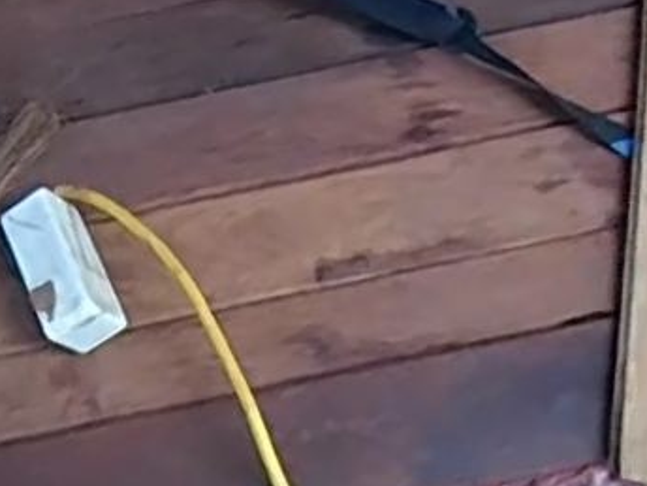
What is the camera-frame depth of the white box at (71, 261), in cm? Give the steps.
Edge pixels: (27, 194), (95, 350)
Real size across the line of sight ≈ 11.9 cm
Size in the image = √((95 − 27)² + (350 − 194)²) = 170 px
Focal length ≈ 1110 px
Depth = focal length × real size / size in the image = 1110 × 11.9 / 170 = 77.7 cm
